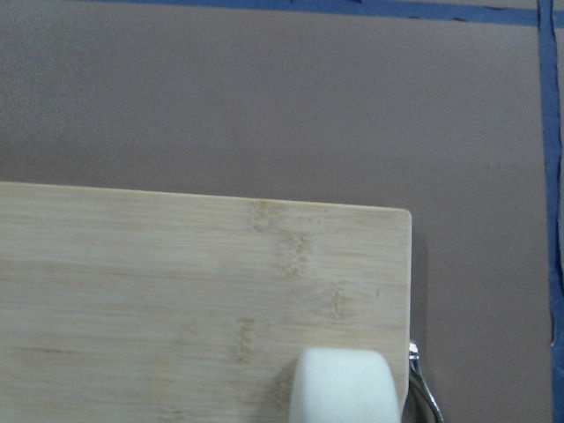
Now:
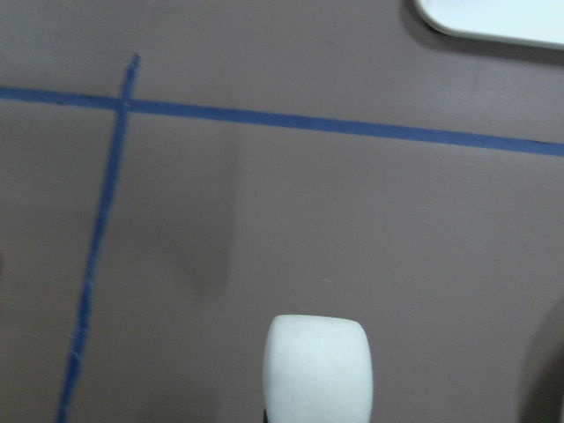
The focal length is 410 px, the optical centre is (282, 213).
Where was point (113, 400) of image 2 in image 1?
out of view
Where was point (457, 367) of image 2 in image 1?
out of view
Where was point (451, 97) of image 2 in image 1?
out of view
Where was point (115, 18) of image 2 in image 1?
out of view
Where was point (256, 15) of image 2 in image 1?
out of view
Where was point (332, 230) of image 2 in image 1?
out of view
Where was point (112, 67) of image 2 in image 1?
out of view
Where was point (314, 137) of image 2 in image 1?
out of view
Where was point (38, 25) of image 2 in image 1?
out of view
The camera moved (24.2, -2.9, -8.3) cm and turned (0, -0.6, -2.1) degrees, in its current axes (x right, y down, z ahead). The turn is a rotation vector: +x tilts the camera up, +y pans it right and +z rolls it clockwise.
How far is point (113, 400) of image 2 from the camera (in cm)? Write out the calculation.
Match in image 1: out of view, so can't triangulate
Depth ≈ 27.0 cm
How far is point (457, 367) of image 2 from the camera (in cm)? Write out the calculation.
Match in image 1: out of view, so can't triangulate
Depth ≈ 27.6 cm
